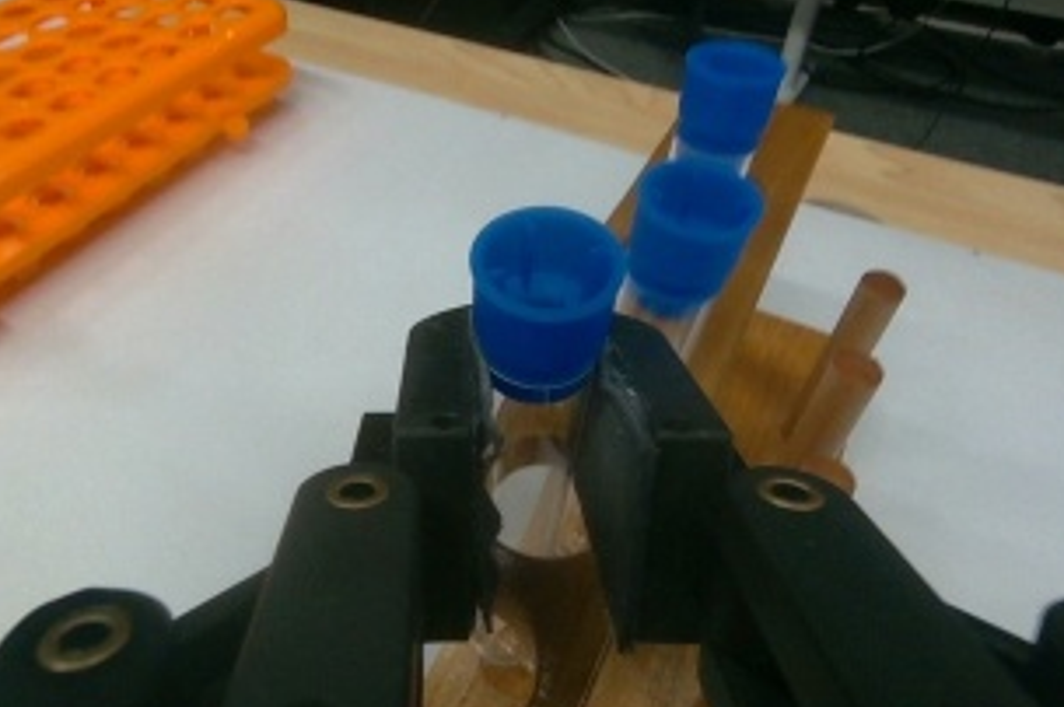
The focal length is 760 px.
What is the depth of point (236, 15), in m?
0.338
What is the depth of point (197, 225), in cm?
30.4
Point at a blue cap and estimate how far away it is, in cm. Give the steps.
Pixel: (544, 253)
Opposite edges: (546, 208), (546, 400)
Span in the image = 400 − 208 = 192 px
Real span ≈ 1.9 cm
Distance from the camera = focal length × real span ÷ span in the image = 760 × 1.9 ÷ 192 = 7.5 cm
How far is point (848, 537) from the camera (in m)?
0.063
